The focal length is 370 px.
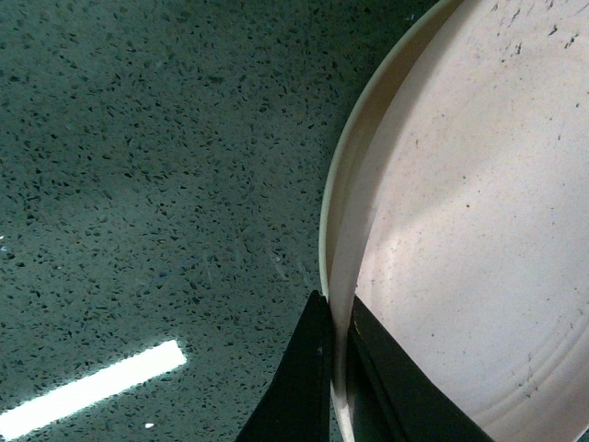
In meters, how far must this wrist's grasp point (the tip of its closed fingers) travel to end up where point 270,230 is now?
0.06

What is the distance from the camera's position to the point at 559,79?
0.413 feet

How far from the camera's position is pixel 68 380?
148mm

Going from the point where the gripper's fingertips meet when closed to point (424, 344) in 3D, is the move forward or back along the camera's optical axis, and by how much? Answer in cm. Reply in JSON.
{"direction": "forward", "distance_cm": 3.4}

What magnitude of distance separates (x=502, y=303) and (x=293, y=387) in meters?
0.12

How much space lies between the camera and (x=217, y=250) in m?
0.15

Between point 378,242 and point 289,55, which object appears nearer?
point 378,242

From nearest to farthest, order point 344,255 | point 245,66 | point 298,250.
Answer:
point 344,255, point 245,66, point 298,250

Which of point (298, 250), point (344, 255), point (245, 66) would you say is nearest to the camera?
point (344, 255)

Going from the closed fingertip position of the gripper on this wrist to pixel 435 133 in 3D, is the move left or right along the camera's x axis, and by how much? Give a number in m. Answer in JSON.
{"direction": "right", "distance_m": 0.034}

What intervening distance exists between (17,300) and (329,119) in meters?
0.14

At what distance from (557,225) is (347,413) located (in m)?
0.12

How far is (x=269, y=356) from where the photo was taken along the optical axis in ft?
0.56

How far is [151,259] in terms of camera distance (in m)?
0.14

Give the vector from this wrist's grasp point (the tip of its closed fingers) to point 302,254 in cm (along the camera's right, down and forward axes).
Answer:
(-0.5, -0.9, 6.0)

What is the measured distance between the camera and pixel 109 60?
0.12 meters

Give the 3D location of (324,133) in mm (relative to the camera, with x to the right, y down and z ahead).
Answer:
(12, -38, 149)

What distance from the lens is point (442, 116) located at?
0.11 metres

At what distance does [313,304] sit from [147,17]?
11.0 cm

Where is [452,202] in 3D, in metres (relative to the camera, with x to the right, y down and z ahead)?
(0.054, -0.008, 0.125)

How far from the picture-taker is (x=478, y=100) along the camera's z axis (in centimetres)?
11.4

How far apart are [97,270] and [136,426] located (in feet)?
0.25

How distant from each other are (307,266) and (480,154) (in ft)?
0.27

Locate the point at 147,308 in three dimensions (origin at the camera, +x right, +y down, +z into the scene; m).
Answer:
(-0.060, 0.034, 0.150)

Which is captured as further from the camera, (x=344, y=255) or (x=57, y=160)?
(x=57, y=160)

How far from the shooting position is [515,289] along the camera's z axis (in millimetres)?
154

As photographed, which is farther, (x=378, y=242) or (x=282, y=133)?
(x=282, y=133)
